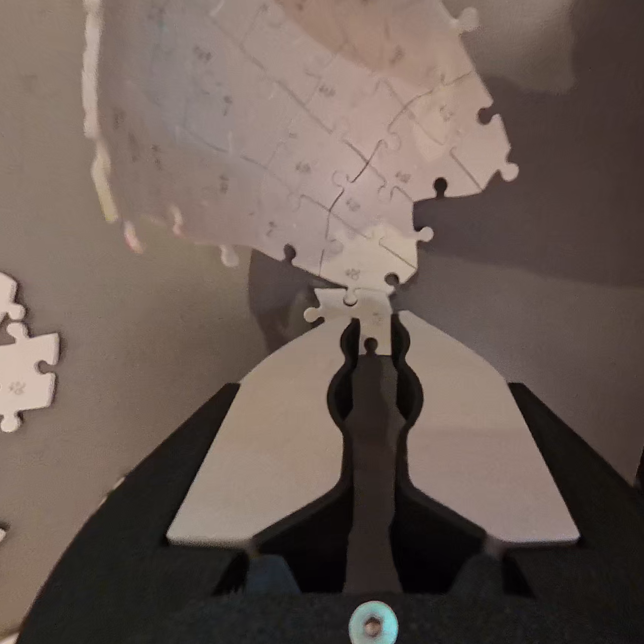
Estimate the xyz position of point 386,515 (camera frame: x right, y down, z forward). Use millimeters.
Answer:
(27, 79, 157)

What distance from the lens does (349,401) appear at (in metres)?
0.109

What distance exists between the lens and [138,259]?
0.554 ft

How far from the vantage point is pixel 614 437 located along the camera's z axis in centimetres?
15.3

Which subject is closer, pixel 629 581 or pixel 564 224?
pixel 629 581

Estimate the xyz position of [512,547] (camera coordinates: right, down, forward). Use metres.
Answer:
(0.029, 0.035, 0.056)

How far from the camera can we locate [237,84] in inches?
4.94

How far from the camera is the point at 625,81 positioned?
6.34 inches

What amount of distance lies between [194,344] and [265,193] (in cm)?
6.4

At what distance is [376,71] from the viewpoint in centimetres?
13.5

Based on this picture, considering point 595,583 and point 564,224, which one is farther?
point 564,224

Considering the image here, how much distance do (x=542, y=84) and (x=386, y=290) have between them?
10.9 cm

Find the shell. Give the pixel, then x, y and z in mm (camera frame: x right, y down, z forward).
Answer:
(263, 116), at (-17, -63, 135)

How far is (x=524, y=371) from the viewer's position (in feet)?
0.515

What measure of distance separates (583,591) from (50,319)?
186 mm

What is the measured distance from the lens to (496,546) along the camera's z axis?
0.056 metres

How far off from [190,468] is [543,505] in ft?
0.205
